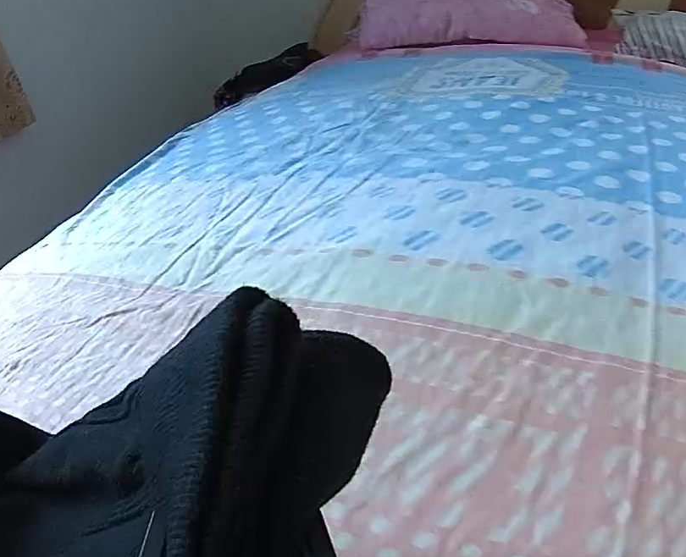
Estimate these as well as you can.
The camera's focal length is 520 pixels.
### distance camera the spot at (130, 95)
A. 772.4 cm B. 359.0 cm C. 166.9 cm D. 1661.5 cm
C. 166.9 cm

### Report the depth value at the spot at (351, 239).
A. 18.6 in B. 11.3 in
A. 18.6 in

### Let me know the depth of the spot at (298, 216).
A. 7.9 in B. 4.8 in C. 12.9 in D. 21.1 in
D. 21.1 in

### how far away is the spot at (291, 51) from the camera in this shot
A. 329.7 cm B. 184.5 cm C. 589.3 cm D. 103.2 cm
B. 184.5 cm

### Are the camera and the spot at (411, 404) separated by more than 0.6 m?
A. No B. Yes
A. No

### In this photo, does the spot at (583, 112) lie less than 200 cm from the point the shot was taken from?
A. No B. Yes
B. Yes

